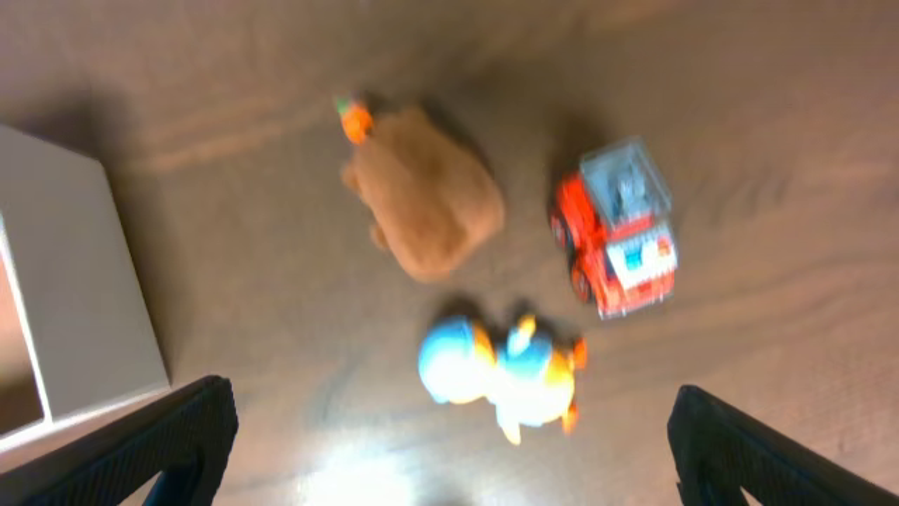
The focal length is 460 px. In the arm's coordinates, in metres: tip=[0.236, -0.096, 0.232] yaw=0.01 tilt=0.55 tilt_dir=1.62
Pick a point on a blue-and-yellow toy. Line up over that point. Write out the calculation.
Blue-and-yellow toy: at (520, 374)
Where the gripper would land: (453, 342)
Error right in the image ≈ 0.043 m
Error up in the image ≈ -0.020 m
Image right, in the arm's axes = (cos(yaw), sin(yaw)) = (cos(0.01), sin(0.01)) = (1.000, 0.010)
Image up, in the arm's axes = (-sin(yaw), cos(yaw)) = (-0.010, 1.000)
Move = error right * image right + error up * image up = 0.043 * (1.000, 0.010) + (-0.020) * (-0.010, 1.000) = (0.043, -0.020) m
New position = tip + move = (0.236, -0.096) + (0.043, -0.020) = (0.279, -0.116) m
Distance to move = sqrt(0.043^2 + (-0.020)^2) = 0.047 m
Lined up before moving (within 0.02 m)? 0.047 >= 0.02, so no
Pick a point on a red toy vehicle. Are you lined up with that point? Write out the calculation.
Red toy vehicle: at (610, 210)
Where the gripper would land: (453, 342)
Error right in the image ≈ 0.094 m
Error up in the image ≈ 0.080 m
Image right, in the arm's axes = (cos(yaw), sin(yaw)) = (cos(0.01), sin(0.01)) = (1.000, 0.010)
Image up, in the arm's axes = (-sin(yaw), cos(yaw)) = (-0.010, 1.000)
Move = error right * image right + error up * image up = 0.094 * (1.000, 0.010) + 0.080 * (-0.010, 1.000) = (0.093, 0.081) m
New position = tip + move = (0.236, -0.096) + (0.093, 0.081) = (0.329, -0.015) m
Distance to move = sqrt(0.093^2 + 0.081^2) = 0.123 m
Lined up (within 0.02 m)? 0.123 >= 0.02, so no
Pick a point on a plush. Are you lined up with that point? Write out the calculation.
Plush: at (423, 183)
Where the gripper would land: (453, 342)
Error right in the image ≈ -0.018 m
Error up in the image ≈ 0.096 m
Image right, in the arm's axes = (cos(yaw), sin(yaw)) = (cos(0.01), sin(0.01)) = (1.000, 0.010)
Image up, in the arm's axes = (-sin(yaw), cos(yaw)) = (-0.010, 1.000)
Move = error right * image right + error up * image up = -0.018 * (1.000, 0.010) + 0.096 * (-0.010, 1.000) = (-0.019, 0.096) m
New position = tip + move = (0.236, -0.096) + (-0.019, 0.096) = (0.217, 0.000) m
Distance to move = sqrt((-0.019)^2 + 0.096^2) = 0.098 m
Lined up (within 0.02 m)? 0.098 >= 0.02, so no
